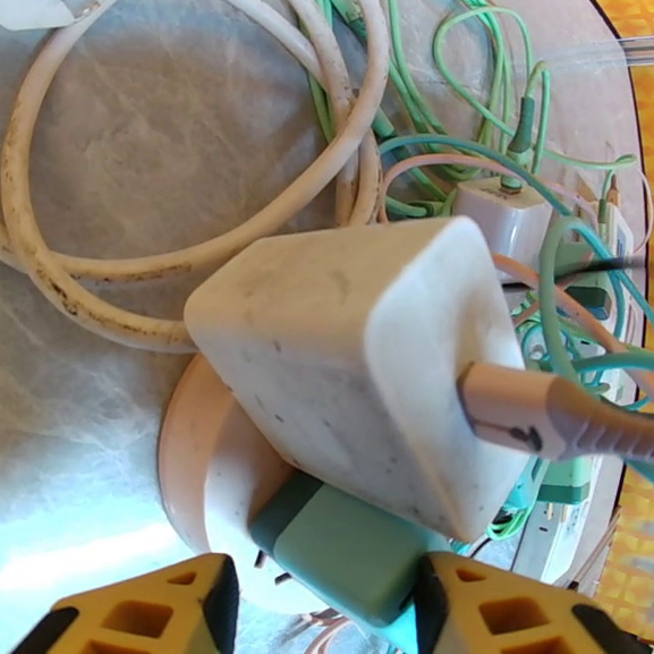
Q1. If an ultrasonic sensor beside the lens pinged both, which echo would return first: the green adapter near (346,548) or the grey connector near (537,413)?
A1. the grey connector

Q2. Looking from the bottom of the picture upward, is the green adapter near (346,548) seen earlier than the large white charger near (346,362)?
A2. yes

Q3. Would sliding the grey connector near (537,413) a little leftward in the image bring it nearer to the large white charger near (346,362)?
A3. yes

Q4. Which of the grey connector near (537,413) or the large white charger near (346,362) would a right-to-left scan of the image pass over second?
A4. the large white charger

Q5. Viewed upside down, would the grey connector near (537,413) look higher in the photo than the green adapter near (346,548)?
A5. no

